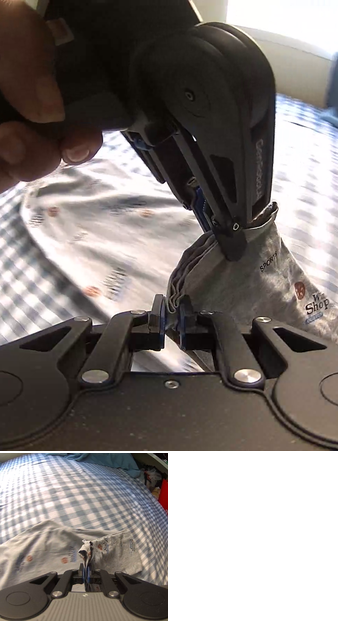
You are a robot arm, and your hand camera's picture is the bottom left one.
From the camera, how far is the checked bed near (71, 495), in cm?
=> 37.3 centimetres
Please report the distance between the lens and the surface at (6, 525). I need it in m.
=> 0.253 metres
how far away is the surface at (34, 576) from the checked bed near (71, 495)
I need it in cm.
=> 32.6 centimetres
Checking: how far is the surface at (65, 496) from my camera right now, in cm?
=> 36.4 centimetres
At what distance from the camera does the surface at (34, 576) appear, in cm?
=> 21.5 centimetres
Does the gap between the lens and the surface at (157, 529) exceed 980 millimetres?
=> Nope
